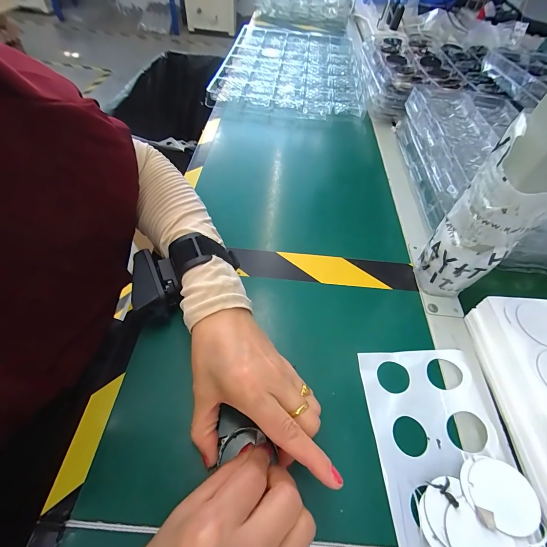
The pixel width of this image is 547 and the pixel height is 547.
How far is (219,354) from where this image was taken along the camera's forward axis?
204 millimetres

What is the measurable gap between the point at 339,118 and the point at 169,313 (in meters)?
0.46

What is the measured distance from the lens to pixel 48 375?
0.827 feet

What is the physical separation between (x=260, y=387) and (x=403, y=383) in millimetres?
142

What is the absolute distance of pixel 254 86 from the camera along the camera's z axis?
0.59m

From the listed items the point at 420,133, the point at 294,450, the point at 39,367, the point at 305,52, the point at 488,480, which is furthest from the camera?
the point at 305,52

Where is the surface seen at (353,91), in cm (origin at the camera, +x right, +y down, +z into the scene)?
(16.7, -37.9, 59.7)

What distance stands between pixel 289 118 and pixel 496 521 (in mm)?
584

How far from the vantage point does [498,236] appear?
9.06 inches

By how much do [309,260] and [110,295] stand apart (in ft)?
0.73

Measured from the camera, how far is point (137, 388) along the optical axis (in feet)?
0.79

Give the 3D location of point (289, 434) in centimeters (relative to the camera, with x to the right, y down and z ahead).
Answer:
(1.0, 9.9, 17.6)

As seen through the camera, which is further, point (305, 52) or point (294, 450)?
point (305, 52)

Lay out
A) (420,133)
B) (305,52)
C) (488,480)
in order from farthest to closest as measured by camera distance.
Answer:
(305,52) → (420,133) → (488,480)

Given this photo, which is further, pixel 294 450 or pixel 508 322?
pixel 508 322

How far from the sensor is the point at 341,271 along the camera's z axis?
324 mm

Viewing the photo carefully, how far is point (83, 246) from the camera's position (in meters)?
0.26

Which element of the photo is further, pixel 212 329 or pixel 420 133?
pixel 420 133

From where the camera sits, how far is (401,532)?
194 millimetres

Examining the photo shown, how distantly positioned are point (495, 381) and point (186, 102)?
1.32m

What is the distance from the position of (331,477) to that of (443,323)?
20.4cm

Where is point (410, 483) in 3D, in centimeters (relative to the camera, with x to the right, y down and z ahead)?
(10.1, 15.5, 21.0)

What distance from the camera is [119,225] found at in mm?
278
